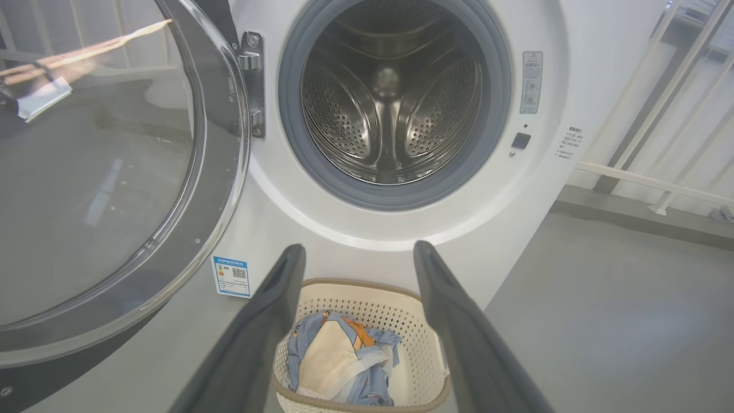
**Question:** Compute the depth of the spot at pixel <454, 198> in camera coordinates.
A) 46.8 centimetres
B) 28.5 centimetres
**Answer:** A) 46.8 centimetres

**Question:** What's the 3D distance the spot at pixel <520, 125> to the spot at pixel <363, 194>?
A) 44.9 centimetres
B) 140.6 centimetres
C) 79.4 centimetres
D) 25.4 centimetres
**Answer:** D) 25.4 centimetres

**Question:** Depth estimate for the spot at pixel <363, 194>, please.
A) 84.7 centimetres
B) 47.4 centimetres
**Answer:** B) 47.4 centimetres

**Question:** How far back from the lens is the spot at pixel <520, 125>?
A) 220.3 centimetres
B) 40.0 centimetres
C) 70.7 centimetres
D) 124.8 centimetres
**Answer:** B) 40.0 centimetres

**Question:** How far away does the spot at pixel <669, 213> sit from the point where this was shot?
A) 230.8 centimetres
B) 131.8 centimetres
C) 404.2 centimetres
D) 75.2 centimetres
**Answer:** B) 131.8 centimetres

